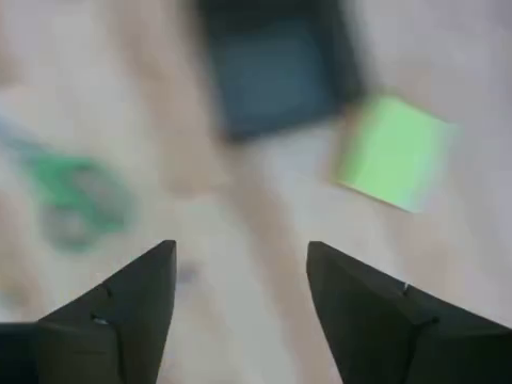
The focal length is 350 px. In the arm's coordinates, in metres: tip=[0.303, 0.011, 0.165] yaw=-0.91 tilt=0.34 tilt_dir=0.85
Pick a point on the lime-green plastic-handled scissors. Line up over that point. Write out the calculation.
Lime-green plastic-handled scissors: pixel (84, 197)
Going straight down, the gripper lands at: (236, 211)
Offset right in the picture ~ -0.128 m
Offset up in the picture ~ 0.010 m
Picture right, in the arm's axes = (cos(yaw), sin(yaw)) = (cos(-0.91), sin(-0.91)) = (0.614, -0.790)
Picture up, in the arm's axes = (-sin(yaw), cos(yaw)) = (0.790, 0.614)
Move = offset right * picture right + offset up * picture up = -0.128 * (0.614, -0.790) + 0.010 * (0.790, 0.614) = (-0.071, 0.107) m
Goal = tip + move = (0.303, 0.011) + (-0.071, 0.107) = (0.232, 0.118) m
Length of the move = sqrt((-0.071)**2 + 0.107**2) = 0.128 m
Lined up before the move (within 0.02 m)? 0.128 >= 0.02, so no
